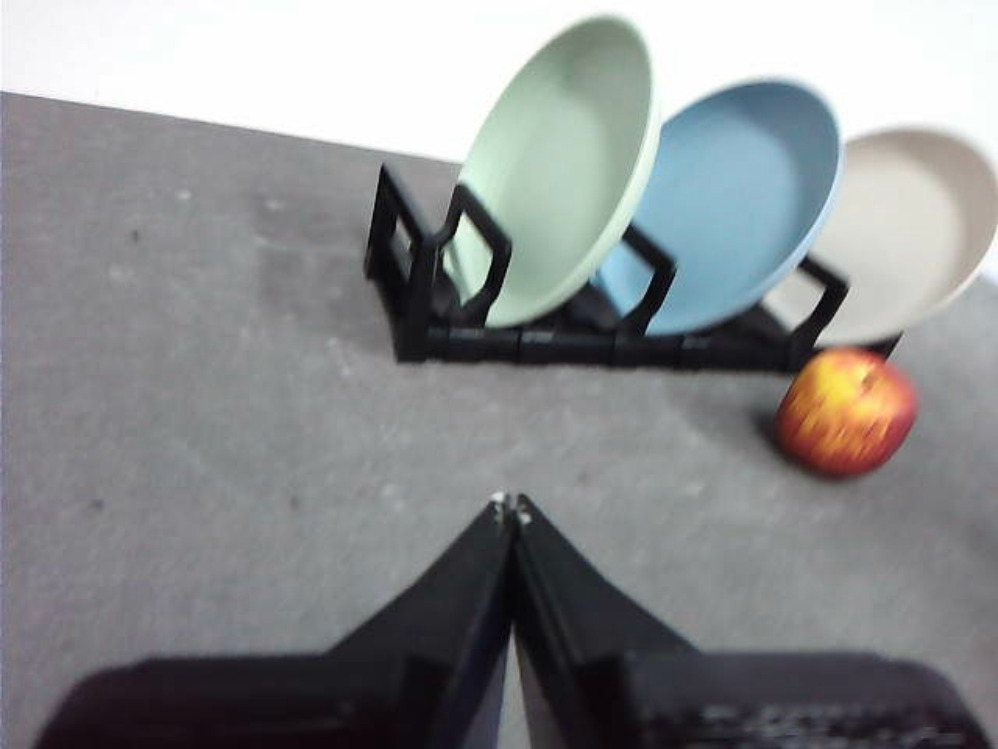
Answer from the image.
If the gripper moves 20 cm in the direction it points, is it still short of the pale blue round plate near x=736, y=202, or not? Yep
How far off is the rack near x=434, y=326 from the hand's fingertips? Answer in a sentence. From the end effector fingertips to the rack near x=434, y=326 it is 30 cm.
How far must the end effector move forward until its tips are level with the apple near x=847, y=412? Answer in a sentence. Measured along the approach axis, the fingertips are short of the apple near x=847, y=412 by 25 cm.
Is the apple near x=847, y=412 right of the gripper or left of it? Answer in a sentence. With the gripper as reference, the apple near x=847, y=412 sits to the right.
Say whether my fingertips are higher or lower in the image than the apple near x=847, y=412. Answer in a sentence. In the image, the fingertips appear lower than the apple near x=847, y=412.
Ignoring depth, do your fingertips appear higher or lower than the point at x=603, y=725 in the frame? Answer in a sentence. The fingertips are higher in the frame.
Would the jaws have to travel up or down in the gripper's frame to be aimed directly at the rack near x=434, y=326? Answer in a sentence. In gripper coordinates, pointing straight at the rack near x=434, y=326 requires the gripper to move down.
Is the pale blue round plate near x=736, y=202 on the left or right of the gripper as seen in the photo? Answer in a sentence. From the hand's current position, the pale blue round plate near x=736, y=202 is to the right.
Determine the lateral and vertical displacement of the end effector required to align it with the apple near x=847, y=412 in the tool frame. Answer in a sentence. Aligning the claw with the apple near x=847, y=412 in gripper coordinates takes 19 cm right and 9 cm down.
